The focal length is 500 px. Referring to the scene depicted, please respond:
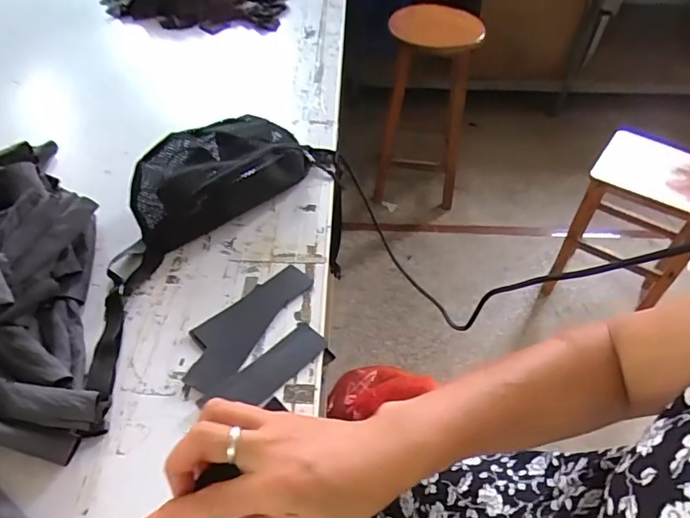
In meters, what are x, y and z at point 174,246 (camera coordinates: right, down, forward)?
(-0.230, -0.017, 0.677)

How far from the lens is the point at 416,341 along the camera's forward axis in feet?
4.948

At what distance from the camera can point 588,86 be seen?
2.100 metres

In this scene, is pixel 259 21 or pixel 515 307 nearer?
pixel 259 21

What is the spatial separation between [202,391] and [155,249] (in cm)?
22.8

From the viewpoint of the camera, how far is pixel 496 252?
5.852 ft

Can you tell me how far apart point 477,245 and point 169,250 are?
1.331 meters

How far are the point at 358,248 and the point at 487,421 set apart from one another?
4.469ft

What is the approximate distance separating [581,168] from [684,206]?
3.347 feet

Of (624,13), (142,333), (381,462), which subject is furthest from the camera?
(624,13)

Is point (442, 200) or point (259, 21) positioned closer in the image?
point (259, 21)

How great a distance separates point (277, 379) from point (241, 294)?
5.01 inches

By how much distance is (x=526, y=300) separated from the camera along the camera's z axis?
1.600 m

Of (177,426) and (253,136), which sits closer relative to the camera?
(177,426)

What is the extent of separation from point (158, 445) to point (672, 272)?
4.406 ft

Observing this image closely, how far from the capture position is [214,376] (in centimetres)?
54.1

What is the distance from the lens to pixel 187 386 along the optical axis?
1.731 feet

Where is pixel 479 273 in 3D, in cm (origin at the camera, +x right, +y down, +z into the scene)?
(46.5, 5.1, 174.2)

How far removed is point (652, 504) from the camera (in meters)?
0.256

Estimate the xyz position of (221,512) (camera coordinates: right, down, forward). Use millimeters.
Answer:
(-69, 142, 282)

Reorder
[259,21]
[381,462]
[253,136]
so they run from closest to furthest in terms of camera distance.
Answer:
[381,462]
[253,136]
[259,21]

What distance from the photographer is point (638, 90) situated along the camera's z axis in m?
2.224

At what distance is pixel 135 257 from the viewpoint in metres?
0.645
